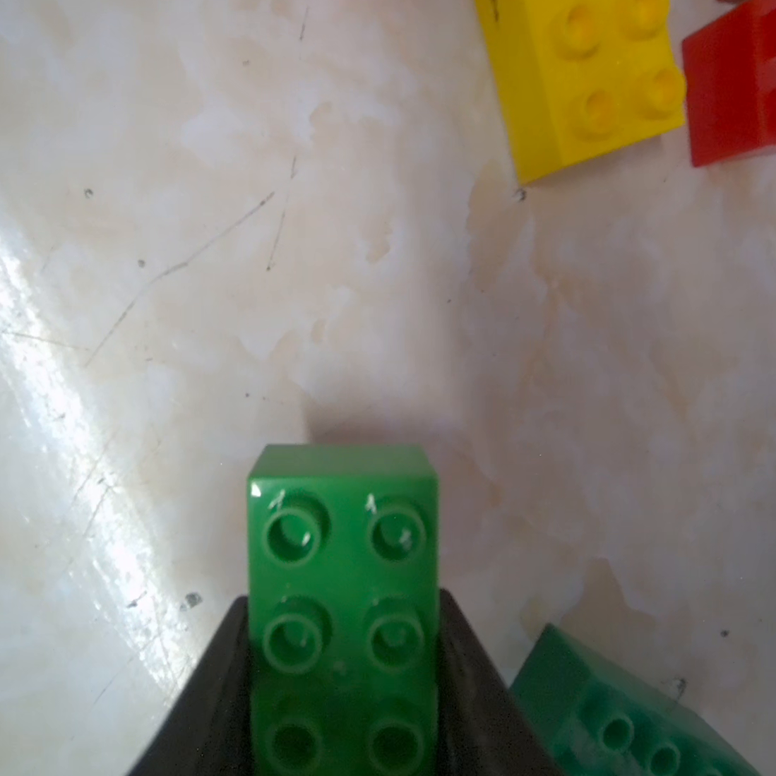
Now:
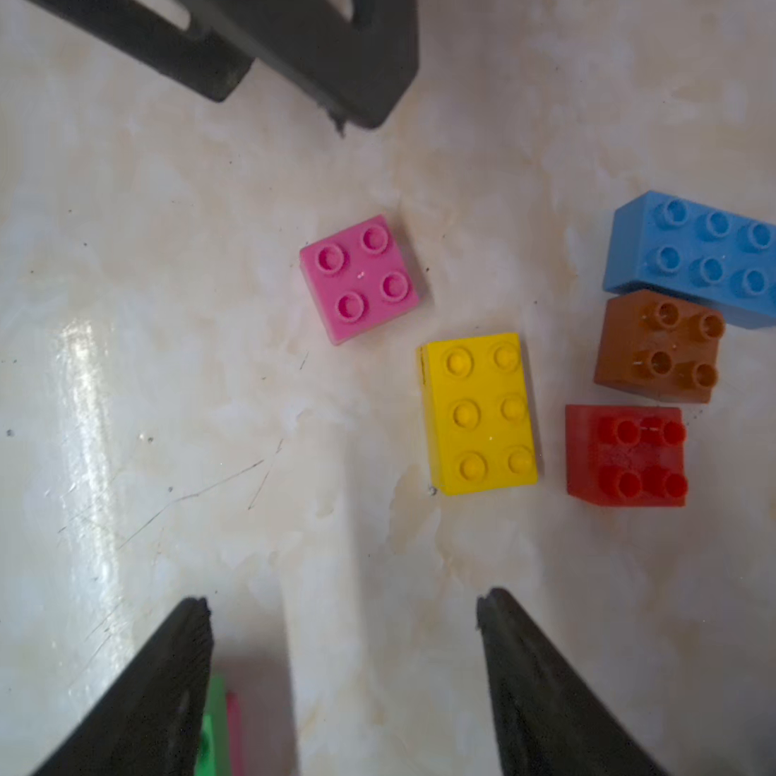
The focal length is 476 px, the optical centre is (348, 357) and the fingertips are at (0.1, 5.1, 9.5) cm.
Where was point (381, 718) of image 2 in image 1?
[495, 499]
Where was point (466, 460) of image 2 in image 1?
[584, 108]
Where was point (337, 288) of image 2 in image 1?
out of view
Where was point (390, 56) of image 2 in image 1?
out of view
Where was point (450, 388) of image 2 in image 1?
out of view
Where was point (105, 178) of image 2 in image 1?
out of view
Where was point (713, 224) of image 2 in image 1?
out of view
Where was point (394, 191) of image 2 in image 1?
out of view
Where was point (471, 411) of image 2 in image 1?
[585, 25]
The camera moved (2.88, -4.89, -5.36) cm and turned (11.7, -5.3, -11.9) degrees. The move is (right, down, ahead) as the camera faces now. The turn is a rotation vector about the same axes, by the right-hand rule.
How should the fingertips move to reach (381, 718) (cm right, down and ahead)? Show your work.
Same point in image 1: (495, 499)
Lens distortion: small
Without the rotation = (495, 499) rotated by (-11.7, 5.3, 11.9) degrees = (514, 657)
Disparity in x = 514 - 381 = 133 px
Pixels from centre = 514 - 348 = 166 px
Depth = (focal length * move right - pixels from centre * move ahead) / disparity = (476 * 2.88 - 166 * (-5.36)) / 133 = (1370.88 - (-889.76)) / 133 = 2260.64 / 133 = 17.0 cm
Right of the camera: about 1.2 cm
Down from the camera: about 12.1 cm
From the fingertips = (right, down, depth) - fingertips = (1.2, 12.1, 17.0) - (0.1, 5.1, 9.5) = (1.1, 7.0, 7.5) cm
Between the fingers? no
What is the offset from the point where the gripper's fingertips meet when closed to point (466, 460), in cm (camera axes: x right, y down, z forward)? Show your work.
Same point in image 1: (584, 108)
Lens distortion: small, but non-square pixels can throw off triangulation
Estimated depth: about 15.8 cm
Right of the camera: about 3.9 cm
Down from the camera: about 3.2 cm
From the fingertips = (right, down, depth) - fingertips = (3.9, 3.2, 15.8) - (0.1, 5.1, 9.5) = (3.8, -1.9, 6.3) cm
Between the fingers? no
